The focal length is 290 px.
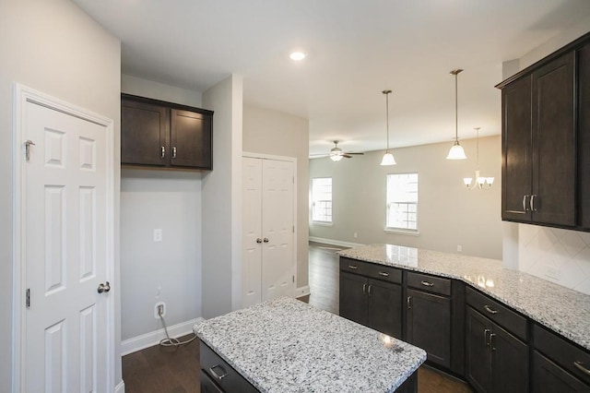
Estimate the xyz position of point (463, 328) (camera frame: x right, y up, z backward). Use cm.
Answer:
(137, -108, -239)

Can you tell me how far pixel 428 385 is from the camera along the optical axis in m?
2.45

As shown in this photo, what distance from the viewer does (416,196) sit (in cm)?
729

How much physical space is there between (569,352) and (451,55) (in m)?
2.25

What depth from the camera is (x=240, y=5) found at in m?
1.85

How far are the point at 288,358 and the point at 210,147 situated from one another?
248 cm

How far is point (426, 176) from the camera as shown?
7.02 metres

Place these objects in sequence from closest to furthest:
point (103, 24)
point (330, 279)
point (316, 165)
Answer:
point (103, 24) < point (330, 279) < point (316, 165)

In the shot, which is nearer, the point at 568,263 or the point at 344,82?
the point at 568,263

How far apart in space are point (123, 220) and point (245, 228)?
1.39m

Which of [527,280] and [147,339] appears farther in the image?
[147,339]

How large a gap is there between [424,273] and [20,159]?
9.41 ft

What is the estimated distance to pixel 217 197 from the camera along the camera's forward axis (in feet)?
10.3

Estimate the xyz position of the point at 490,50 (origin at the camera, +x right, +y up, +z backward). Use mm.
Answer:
(1619, 1208, -2426)

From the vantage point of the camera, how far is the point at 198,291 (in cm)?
344

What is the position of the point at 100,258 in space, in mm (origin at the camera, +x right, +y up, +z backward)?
(-1351, -431, -2033)

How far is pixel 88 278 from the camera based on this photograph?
6.34 feet

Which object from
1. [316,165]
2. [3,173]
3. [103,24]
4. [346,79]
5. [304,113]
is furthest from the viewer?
[316,165]

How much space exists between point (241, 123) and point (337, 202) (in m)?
6.40

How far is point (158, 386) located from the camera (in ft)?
8.00

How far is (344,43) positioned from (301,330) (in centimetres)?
208

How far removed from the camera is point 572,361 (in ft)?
4.68

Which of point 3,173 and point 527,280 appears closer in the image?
point 3,173
